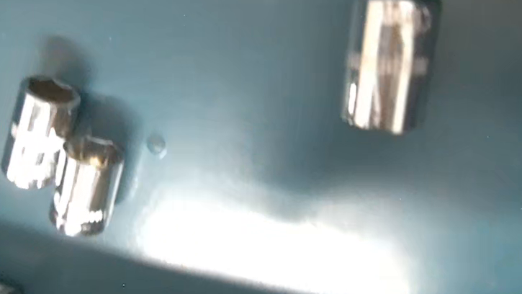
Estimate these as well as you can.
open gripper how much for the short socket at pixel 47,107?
0.6 in
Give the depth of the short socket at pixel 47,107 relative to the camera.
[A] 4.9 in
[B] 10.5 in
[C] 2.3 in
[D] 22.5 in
[A] 4.9 in
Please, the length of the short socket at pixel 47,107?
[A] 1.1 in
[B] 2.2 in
[A] 1.1 in
